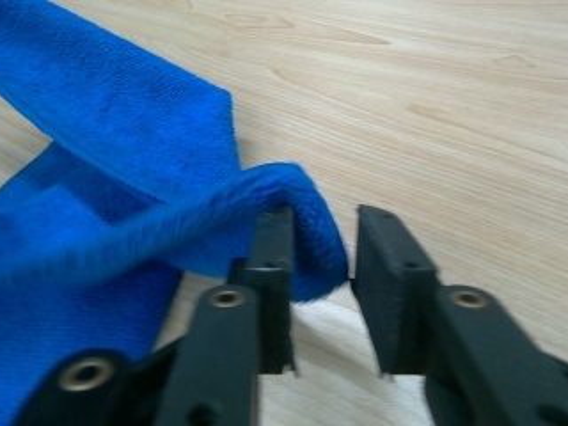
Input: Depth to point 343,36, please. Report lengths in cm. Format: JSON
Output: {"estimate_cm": 25.7}
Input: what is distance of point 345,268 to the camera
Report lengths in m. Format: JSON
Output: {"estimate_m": 0.115}
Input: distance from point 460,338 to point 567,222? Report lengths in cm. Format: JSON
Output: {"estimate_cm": 13.2}
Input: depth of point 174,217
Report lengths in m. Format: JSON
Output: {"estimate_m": 0.120}
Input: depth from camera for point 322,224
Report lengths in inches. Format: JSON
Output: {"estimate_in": 4.3}
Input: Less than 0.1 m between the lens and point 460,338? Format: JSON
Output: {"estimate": true}
